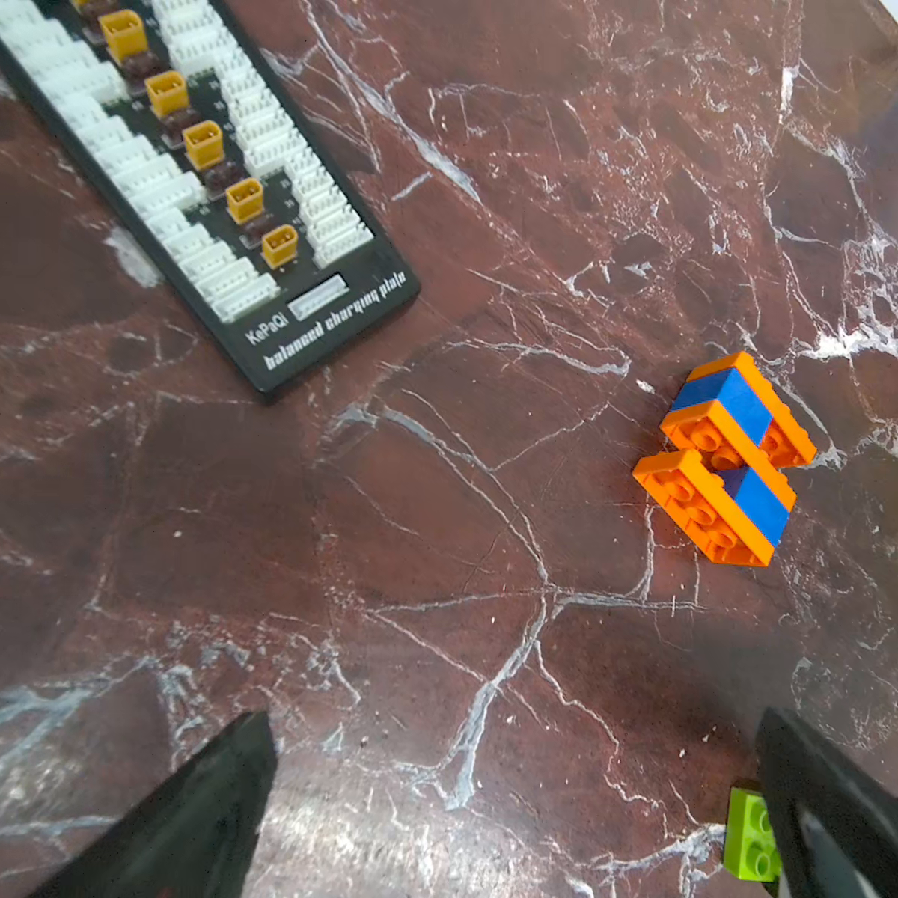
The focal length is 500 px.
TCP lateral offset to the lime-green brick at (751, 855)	Right 11 centimeters
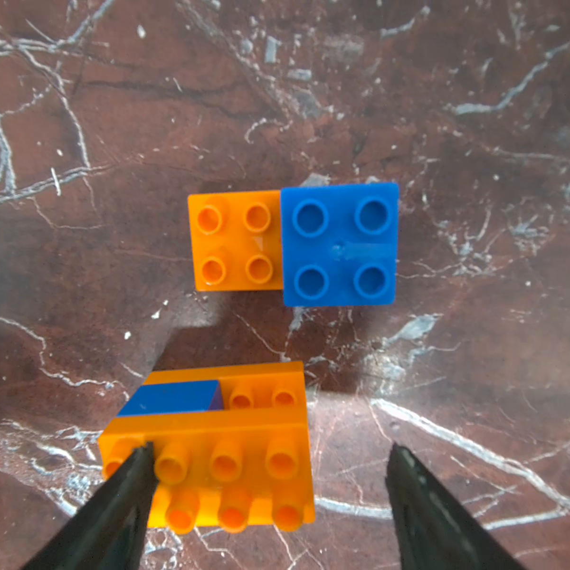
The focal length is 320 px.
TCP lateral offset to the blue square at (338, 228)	Right 2 centimeters
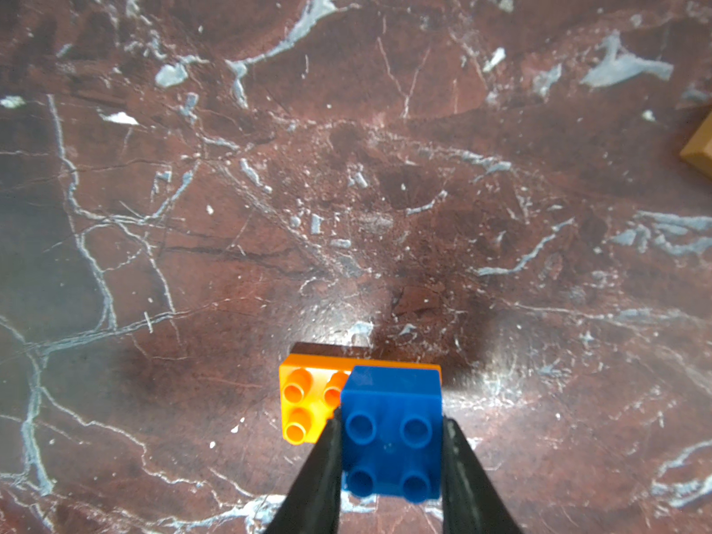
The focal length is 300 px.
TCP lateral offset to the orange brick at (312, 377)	Left 3 centimeters
